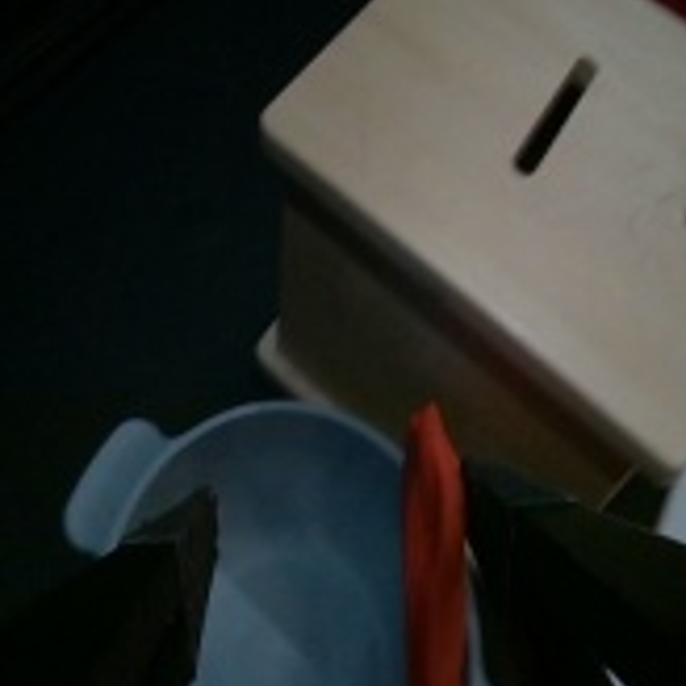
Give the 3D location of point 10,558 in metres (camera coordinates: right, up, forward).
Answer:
(-0.127, -0.062, 0.242)

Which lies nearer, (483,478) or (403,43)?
(483,478)

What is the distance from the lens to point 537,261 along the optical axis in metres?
0.199

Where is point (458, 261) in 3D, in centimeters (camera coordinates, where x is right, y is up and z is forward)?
(3.4, 1.8, 19.6)

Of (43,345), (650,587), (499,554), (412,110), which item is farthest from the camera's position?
(43,345)

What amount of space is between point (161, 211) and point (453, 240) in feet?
0.577

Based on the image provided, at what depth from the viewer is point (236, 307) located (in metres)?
0.301

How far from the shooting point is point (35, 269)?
30.0 centimetres

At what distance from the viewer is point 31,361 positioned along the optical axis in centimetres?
27.9

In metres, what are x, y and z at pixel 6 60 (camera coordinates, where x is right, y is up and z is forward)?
(-0.186, 0.117, 0.361)

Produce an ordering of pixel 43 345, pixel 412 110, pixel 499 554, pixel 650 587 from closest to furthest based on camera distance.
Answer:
pixel 650 587 → pixel 499 554 → pixel 412 110 → pixel 43 345

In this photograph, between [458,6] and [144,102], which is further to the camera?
[144,102]

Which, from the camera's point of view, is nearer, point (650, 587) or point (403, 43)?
point (650, 587)

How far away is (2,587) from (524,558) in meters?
0.206

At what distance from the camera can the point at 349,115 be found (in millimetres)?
217

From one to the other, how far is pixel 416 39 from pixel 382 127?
3.8cm

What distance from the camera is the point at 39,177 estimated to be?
0.325 meters

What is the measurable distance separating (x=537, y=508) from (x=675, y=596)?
1.27 inches

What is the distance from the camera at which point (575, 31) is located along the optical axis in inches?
9.62

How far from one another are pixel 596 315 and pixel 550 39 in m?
0.091

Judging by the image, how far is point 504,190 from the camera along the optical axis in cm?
21.0

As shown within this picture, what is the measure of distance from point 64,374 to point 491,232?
185 millimetres

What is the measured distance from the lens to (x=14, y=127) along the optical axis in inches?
13.45
